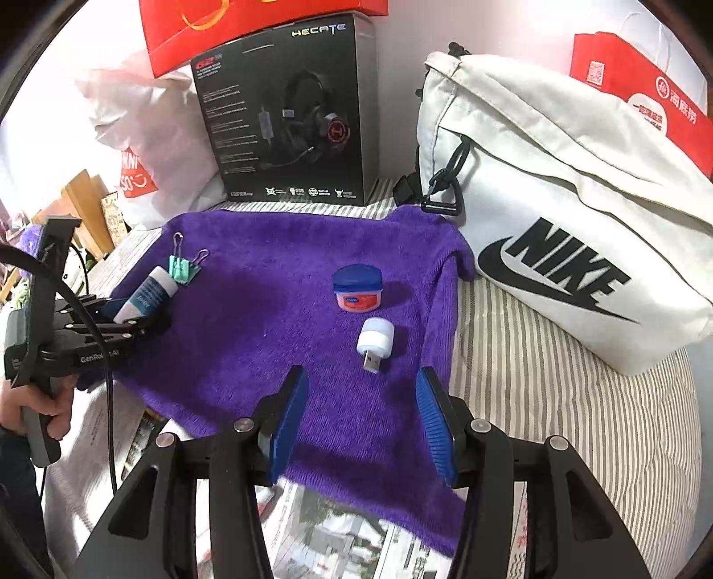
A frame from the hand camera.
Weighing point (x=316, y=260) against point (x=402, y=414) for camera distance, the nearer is point (x=402, y=414).
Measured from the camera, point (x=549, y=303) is 183 millimetres away.
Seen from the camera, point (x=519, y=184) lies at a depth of 155 millimetres.
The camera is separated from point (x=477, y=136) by 161 millimetres.
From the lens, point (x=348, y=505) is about 131 millimetres away.
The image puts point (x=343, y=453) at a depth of 149 millimetres.
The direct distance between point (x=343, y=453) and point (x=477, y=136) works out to 235 millimetres.
